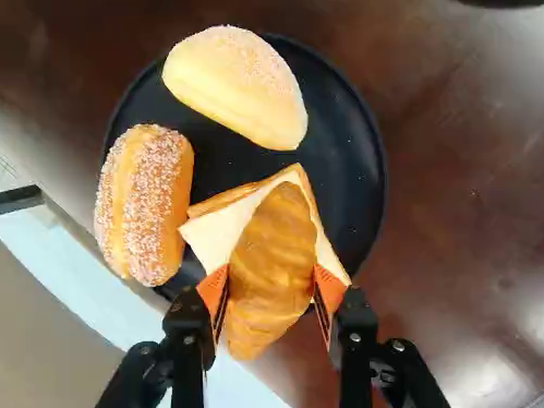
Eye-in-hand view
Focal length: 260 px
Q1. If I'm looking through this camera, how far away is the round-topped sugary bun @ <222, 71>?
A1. 6.6 in.

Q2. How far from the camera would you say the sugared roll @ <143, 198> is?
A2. 7.5 in.

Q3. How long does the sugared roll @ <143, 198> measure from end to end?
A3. 4.8 in.

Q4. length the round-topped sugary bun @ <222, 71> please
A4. 3.9 in.

